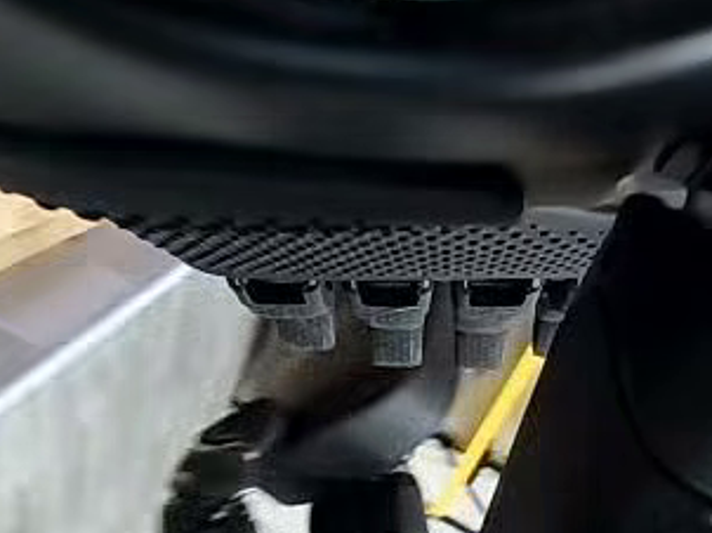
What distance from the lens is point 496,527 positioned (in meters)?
0.08

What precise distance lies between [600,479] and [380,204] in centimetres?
3.5

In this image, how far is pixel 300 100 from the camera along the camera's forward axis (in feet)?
0.21

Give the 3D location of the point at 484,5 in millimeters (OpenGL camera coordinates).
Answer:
(10, 19, -57)

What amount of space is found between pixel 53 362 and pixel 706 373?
0.59m

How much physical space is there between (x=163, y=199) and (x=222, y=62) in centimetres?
2.2

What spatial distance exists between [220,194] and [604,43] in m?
0.04

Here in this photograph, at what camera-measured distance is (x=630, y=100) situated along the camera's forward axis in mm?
57

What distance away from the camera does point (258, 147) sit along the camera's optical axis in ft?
0.23

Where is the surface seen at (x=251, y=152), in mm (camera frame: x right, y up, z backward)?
(-9, 10, -72)

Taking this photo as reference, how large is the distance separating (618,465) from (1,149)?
0.06 m

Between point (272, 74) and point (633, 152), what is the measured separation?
3.1cm

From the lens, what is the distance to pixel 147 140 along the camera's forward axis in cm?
6.9

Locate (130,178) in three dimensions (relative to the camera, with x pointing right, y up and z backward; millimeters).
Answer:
(-21, 8, -75)

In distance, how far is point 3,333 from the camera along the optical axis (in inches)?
23.71

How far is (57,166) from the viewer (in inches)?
2.88

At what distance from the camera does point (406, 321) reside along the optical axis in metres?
0.12

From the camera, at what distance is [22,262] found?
0.67m
